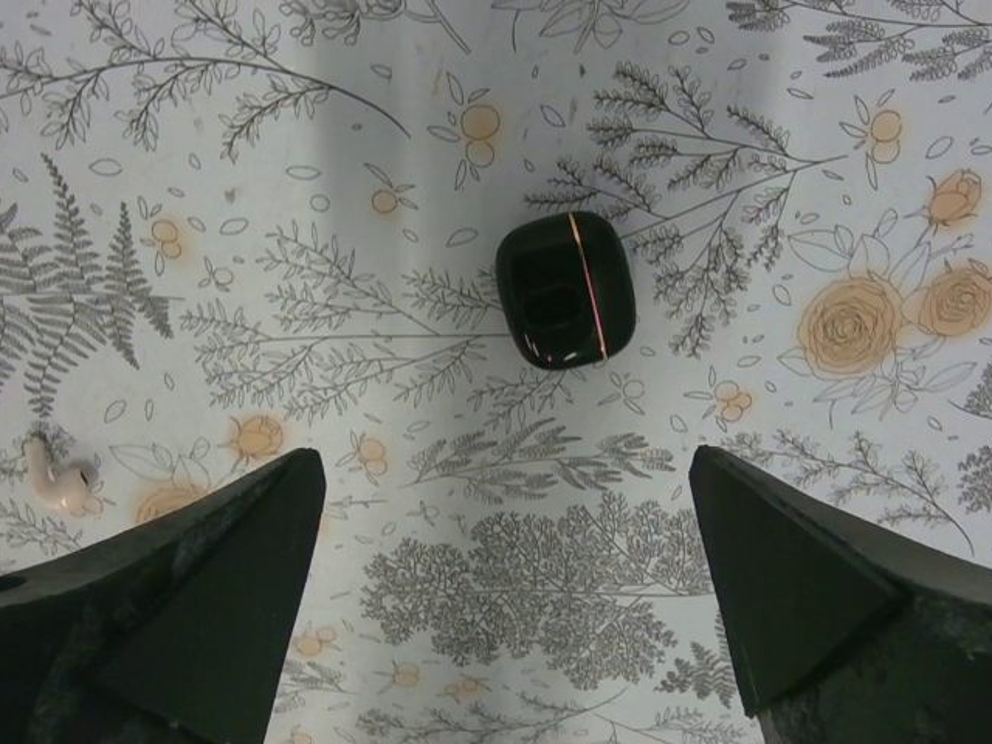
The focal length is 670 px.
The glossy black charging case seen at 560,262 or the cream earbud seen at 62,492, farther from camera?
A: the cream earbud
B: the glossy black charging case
A
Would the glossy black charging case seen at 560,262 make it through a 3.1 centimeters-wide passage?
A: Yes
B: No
B
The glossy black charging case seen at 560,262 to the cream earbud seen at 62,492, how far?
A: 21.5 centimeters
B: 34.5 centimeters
A
